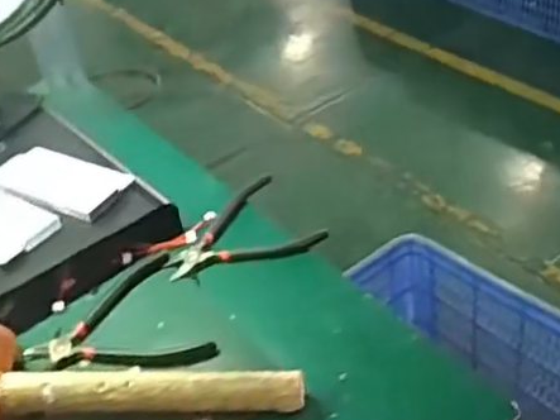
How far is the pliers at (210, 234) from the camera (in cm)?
76.4
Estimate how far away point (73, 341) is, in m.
0.68
